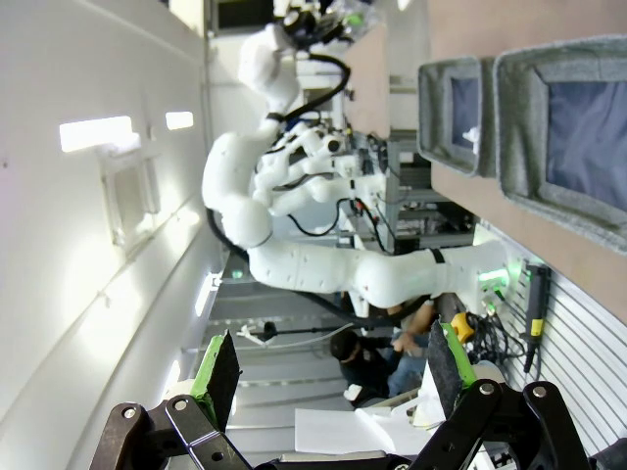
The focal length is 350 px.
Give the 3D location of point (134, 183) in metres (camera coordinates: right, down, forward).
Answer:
(-1.520, -0.536, 2.792)

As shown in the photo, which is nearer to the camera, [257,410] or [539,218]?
[539,218]

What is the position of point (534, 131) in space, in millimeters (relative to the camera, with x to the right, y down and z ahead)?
(343, -176, 459)

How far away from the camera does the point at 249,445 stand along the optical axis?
333.7 cm

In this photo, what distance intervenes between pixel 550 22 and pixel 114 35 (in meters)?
3.133

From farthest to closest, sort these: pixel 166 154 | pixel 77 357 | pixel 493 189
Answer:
pixel 166 154 → pixel 77 357 → pixel 493 189

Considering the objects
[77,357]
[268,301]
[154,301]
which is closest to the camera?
[77,357]

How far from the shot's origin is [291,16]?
0.720 meters

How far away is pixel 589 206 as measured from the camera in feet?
1.232

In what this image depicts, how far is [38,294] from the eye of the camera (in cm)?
146.1

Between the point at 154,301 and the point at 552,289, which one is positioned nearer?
the point at 552,289

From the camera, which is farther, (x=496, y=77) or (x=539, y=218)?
(x=539, y=218)

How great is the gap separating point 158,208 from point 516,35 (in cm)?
328.9

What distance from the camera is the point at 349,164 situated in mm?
2239

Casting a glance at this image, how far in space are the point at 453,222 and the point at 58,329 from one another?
2.454 m

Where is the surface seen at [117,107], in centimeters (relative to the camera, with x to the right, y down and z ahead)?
(-159.5, -113.6, 248.2)

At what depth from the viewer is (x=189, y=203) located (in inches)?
166.13

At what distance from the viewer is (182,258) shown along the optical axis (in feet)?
12.524

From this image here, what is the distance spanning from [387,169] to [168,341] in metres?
2.555

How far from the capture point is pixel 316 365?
4.448 m

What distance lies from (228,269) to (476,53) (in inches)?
199.44

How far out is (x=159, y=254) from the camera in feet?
10.284

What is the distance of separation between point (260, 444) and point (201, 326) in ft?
5.127
